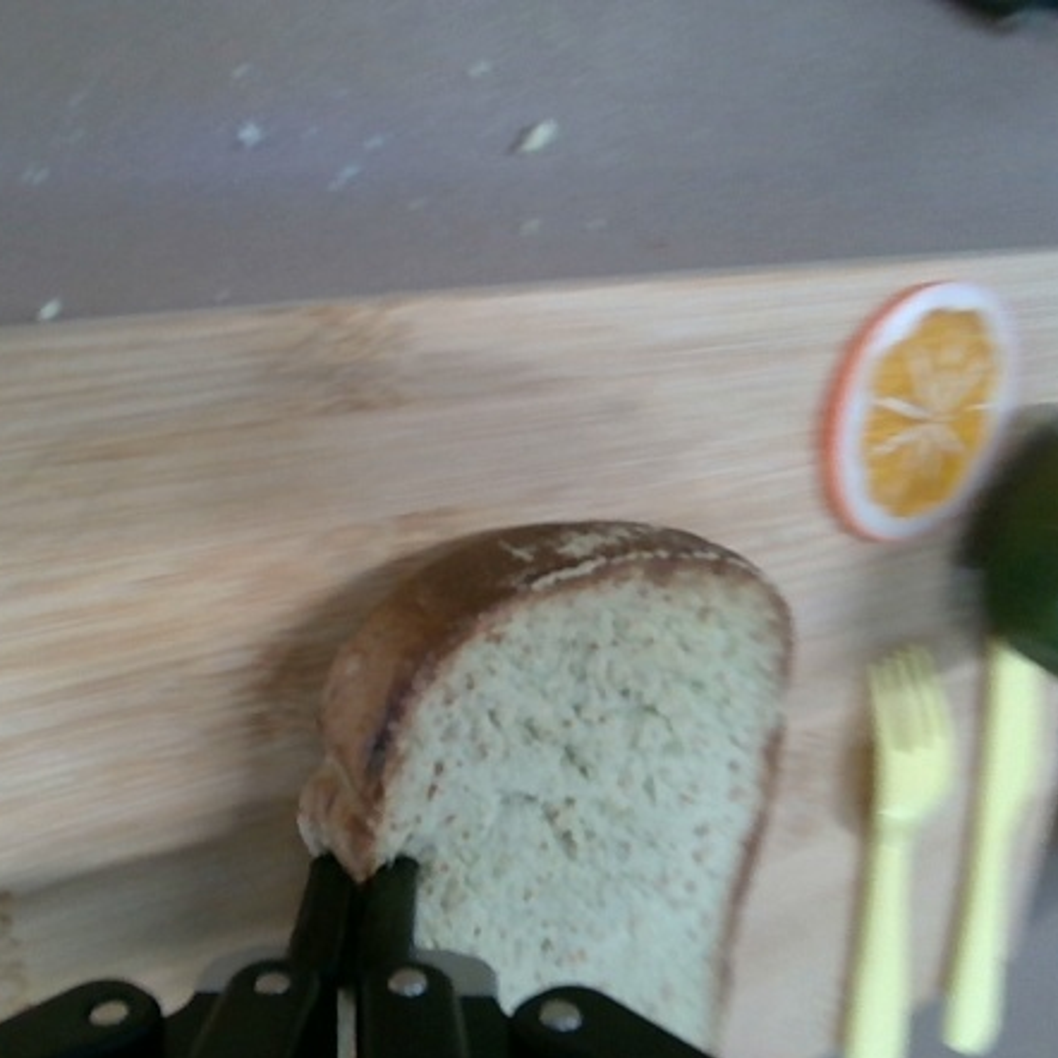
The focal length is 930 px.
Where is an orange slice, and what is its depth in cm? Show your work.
Location: (920, 405)
Opposite edges: (871, 537), (965, 283)
Span in pixels = √((965 - 871)² + (537 - 283)²) = 271 px
Physical span ≈ 5.8 cm
Depth = focal length × physical span / span in pixels = 930 × 5.8 / 271 = 19.9 cm
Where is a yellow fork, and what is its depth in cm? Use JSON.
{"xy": [910, 712], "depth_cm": 23.5}
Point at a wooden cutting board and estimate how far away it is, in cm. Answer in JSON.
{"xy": [10, 592], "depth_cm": 13.8}
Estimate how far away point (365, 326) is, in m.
0.150
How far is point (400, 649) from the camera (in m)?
0.149
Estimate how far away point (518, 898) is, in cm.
17.3
